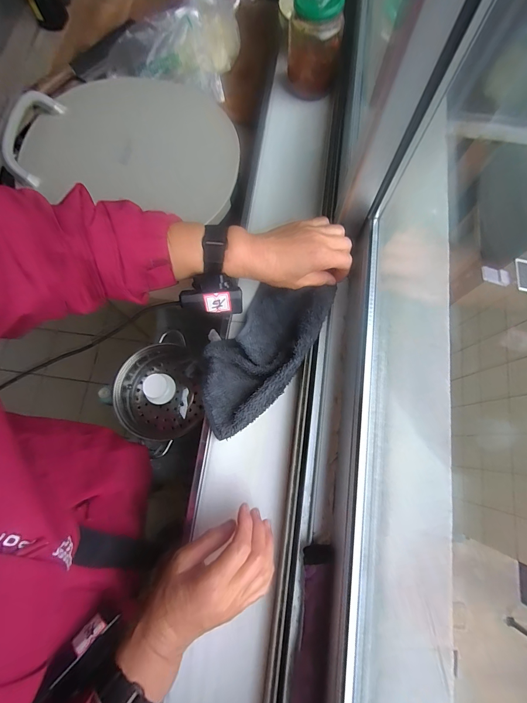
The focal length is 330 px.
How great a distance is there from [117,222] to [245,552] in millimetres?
337

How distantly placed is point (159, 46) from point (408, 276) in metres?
0.66

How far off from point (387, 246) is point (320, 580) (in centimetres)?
38.1

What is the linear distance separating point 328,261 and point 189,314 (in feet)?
1.84

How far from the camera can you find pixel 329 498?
1.252 ft

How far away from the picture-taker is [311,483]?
38.7 cm

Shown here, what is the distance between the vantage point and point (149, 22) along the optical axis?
63.2 cm

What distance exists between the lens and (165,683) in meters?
0.28

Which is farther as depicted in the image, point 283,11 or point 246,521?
point 283,11

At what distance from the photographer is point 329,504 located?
0.38 meters

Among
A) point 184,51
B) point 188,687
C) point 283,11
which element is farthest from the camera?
point 184,51

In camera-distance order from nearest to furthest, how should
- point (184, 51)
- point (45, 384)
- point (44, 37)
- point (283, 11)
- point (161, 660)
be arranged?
point (161, 660)
point (283, 11)
point (184, 51)
point (45, 384)
point (44, 37)

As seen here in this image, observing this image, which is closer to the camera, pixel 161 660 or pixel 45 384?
pixel 161 660

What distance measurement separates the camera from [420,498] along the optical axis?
42.6cm

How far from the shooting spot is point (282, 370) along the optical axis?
398mm

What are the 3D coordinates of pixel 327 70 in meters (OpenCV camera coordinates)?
(0.106, -0.469, 0.545)

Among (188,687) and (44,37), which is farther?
(44,37)

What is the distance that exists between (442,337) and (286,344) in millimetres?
241

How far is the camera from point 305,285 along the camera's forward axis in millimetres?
397

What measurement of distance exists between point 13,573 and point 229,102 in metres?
0.92

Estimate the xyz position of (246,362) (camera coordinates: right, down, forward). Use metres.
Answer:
(-0.022, 0.014, 0.428)

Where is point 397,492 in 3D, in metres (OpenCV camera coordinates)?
(0.175, 0.184, 0.428)

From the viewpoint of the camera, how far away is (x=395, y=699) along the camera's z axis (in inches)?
14.49
